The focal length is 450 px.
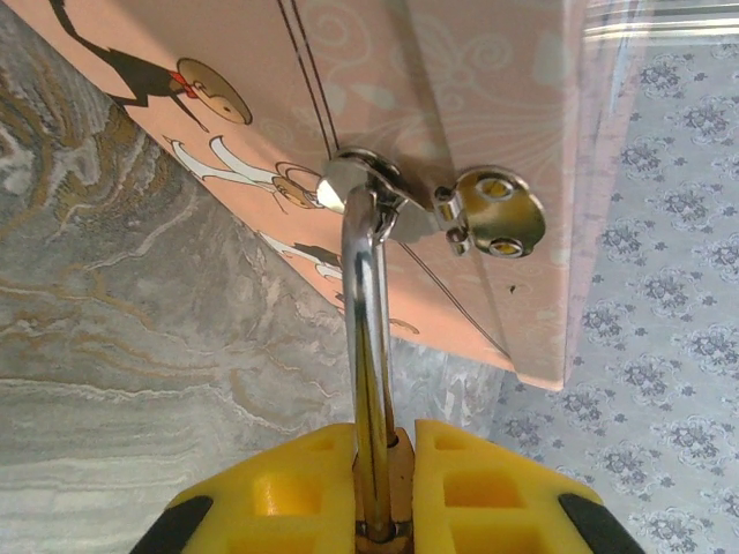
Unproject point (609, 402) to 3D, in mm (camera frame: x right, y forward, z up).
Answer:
(307, 590, -164)

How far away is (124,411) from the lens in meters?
0.106

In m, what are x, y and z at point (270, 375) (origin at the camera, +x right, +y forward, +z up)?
(-0.035, 0.153, -0.033)

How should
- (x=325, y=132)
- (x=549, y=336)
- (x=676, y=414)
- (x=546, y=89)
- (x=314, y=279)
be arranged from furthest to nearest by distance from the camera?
(x=676, y=414), (x=314, y=279), (x=549, y=336), (x=325, y=132), (x=546, y=89)

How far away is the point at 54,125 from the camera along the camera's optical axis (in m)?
0.081

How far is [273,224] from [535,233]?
66mm

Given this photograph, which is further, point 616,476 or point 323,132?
point 616,476

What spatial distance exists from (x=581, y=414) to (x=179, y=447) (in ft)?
1.957

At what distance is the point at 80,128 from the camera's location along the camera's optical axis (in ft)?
0.279

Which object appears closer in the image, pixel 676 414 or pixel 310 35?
pixel 310 35

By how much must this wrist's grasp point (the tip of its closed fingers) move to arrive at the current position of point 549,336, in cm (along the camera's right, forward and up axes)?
(3.7, 0.6, 2.2)

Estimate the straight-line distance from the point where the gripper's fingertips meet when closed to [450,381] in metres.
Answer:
0.270

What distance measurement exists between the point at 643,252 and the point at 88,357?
0.655 metres

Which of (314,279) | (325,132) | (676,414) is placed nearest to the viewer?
(325,132)

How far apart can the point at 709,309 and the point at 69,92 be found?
2.213 feet

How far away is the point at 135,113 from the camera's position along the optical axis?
3.33 inches

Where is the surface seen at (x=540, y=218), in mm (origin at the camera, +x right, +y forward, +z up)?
(22, 60, 8)

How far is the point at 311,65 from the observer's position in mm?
52

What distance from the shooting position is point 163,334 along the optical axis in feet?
0.366

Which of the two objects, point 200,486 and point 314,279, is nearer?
point 200,486

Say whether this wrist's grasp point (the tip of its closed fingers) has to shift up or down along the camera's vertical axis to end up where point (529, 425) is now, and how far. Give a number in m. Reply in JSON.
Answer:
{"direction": "down", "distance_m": 0.170}

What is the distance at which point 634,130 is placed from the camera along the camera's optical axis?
2.035 ft

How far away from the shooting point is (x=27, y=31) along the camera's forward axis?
75mm

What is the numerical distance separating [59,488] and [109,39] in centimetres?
9.1

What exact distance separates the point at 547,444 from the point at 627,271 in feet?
0.844

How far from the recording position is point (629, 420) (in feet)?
1.896

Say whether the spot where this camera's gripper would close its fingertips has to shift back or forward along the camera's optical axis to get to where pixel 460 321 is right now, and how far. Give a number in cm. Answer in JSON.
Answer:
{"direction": "forward", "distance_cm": 2.4}
